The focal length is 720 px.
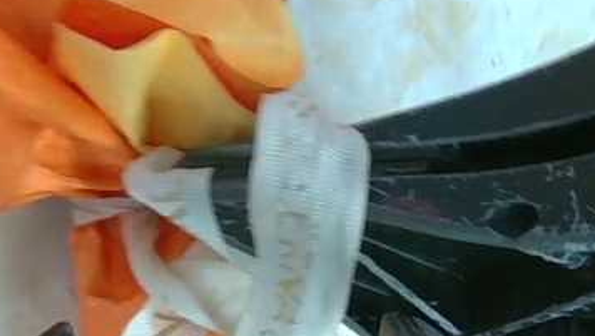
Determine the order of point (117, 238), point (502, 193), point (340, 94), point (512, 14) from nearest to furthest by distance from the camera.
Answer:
point (502, 193), point (117, 238), point (340, 94), point (512, 14)

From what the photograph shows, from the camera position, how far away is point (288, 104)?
15.9 cm

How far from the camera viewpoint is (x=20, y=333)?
228 millimetres

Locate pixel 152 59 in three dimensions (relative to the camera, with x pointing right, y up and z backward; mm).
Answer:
(-32, 24, -159)

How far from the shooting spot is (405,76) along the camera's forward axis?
1.051 ft

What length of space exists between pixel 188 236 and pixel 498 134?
0.084 meters

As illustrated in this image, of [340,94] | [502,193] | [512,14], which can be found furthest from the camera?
[512,14]

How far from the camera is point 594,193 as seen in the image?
5.52 inches

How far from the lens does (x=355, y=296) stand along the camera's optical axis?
0.606 feet

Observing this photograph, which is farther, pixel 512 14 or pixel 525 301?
pixel 512 14

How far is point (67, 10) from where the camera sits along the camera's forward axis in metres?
0.151

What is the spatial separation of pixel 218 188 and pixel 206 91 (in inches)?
0.87

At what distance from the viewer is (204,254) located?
7.49 inches

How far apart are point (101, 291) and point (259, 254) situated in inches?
2.51

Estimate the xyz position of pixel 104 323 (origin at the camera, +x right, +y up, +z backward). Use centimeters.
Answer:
(-5.4, -4.3, -19.4)

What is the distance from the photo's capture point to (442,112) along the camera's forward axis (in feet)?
0.544

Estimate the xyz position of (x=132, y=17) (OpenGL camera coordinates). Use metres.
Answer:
(-0.036, 0.032, -0.158)

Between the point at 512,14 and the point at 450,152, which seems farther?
the point at 512,14

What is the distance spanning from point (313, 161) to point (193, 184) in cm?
3.1

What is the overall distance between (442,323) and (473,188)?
1.68 inches

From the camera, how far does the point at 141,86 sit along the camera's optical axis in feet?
0.526

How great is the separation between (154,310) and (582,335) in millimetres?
106

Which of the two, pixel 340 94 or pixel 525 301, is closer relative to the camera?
pixel 525 301
